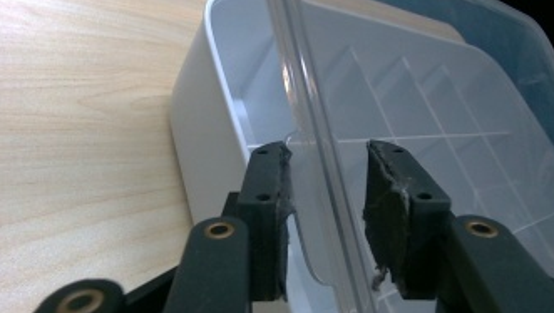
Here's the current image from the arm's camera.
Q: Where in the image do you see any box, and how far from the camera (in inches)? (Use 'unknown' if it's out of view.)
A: (194,121), 7 inches
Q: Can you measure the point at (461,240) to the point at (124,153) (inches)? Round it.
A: 7 inches
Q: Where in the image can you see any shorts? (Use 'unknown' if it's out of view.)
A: unknown
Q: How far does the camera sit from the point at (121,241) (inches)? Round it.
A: 7 inches
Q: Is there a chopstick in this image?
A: no
